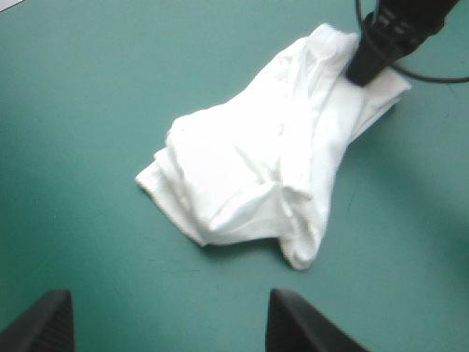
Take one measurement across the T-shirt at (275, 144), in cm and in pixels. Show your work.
True size ≈ 26.8 cm
Endpoints: (208, 244), (351, 33)
Apparent size = √((351 - 208)² + (244 - 33)²) = 255 px
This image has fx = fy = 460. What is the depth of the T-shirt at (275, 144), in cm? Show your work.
Distance = focal length · true size / apparent size = 460 · 26.8 / 255 = 48.3 cm
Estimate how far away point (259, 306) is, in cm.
42.6
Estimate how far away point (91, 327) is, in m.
0.432
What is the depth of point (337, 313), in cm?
41.8
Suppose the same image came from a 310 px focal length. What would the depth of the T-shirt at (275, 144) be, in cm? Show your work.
Distance = focal length · true size / apparent size = 310 · 26.8 / 255 = 32.6 cm
